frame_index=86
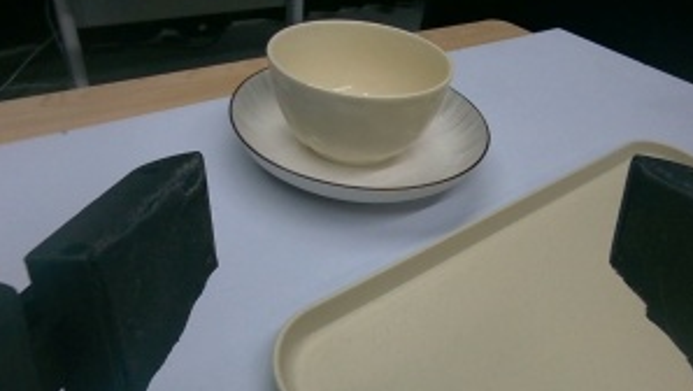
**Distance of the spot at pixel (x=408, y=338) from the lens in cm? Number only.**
24.0

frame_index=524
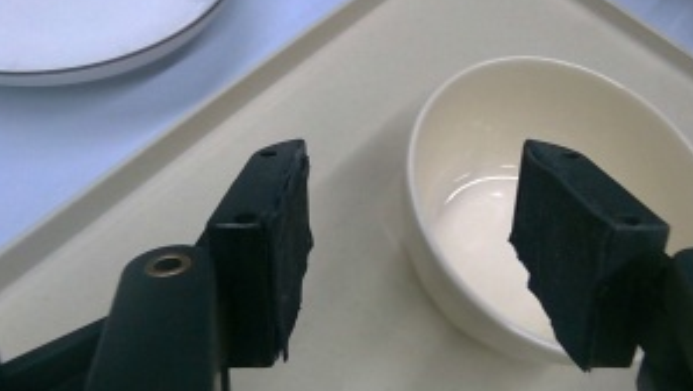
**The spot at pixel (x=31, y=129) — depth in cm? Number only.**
22.7

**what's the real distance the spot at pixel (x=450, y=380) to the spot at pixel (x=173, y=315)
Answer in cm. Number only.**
15.7

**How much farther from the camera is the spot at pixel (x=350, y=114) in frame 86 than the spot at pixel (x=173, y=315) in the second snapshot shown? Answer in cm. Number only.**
22.5

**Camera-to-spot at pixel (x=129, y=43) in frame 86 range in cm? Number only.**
205.9

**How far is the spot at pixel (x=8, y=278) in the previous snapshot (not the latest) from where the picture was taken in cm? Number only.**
24.9

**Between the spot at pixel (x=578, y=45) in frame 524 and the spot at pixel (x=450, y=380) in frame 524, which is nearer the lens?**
spot at pixel (x=450, y=380) in frame 524

